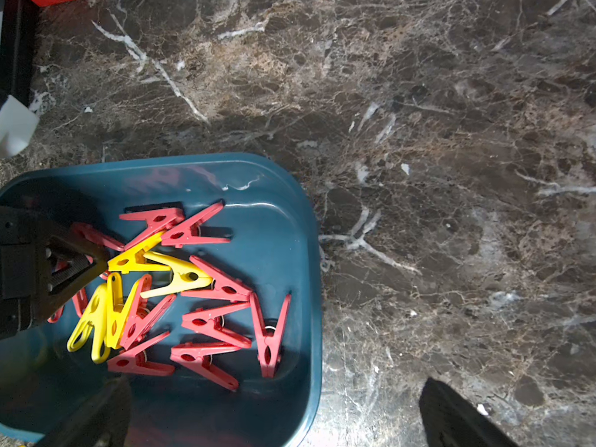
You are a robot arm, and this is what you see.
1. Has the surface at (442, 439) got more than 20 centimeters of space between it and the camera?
No.
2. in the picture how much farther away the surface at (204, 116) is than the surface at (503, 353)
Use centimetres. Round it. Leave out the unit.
5
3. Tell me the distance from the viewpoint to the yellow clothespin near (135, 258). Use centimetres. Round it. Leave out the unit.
23
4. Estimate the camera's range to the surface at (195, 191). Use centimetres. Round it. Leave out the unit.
22
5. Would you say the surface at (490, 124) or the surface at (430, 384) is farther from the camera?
surface at (490, 124)
